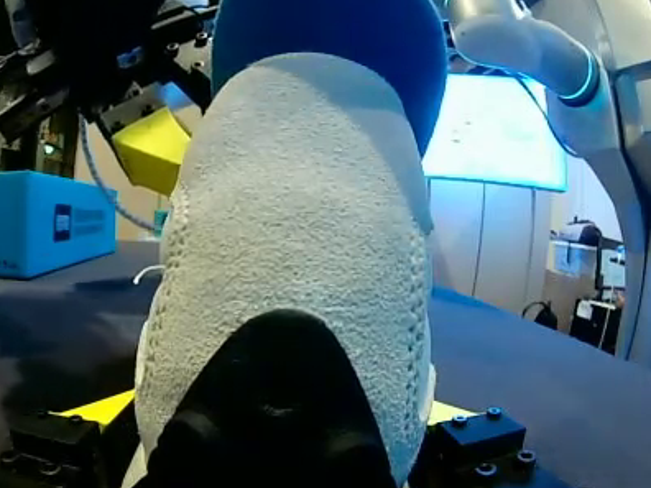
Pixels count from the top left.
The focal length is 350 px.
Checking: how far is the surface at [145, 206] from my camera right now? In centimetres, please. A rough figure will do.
230 cm.

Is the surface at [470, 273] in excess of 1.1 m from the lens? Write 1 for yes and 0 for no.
1

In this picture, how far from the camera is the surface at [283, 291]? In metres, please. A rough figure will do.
0.06 m.

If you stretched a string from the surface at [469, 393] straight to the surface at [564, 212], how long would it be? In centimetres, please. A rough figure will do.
313 cm.

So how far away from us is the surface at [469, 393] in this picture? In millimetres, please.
190 mm.

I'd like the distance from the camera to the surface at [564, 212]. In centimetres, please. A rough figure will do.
253 cm.

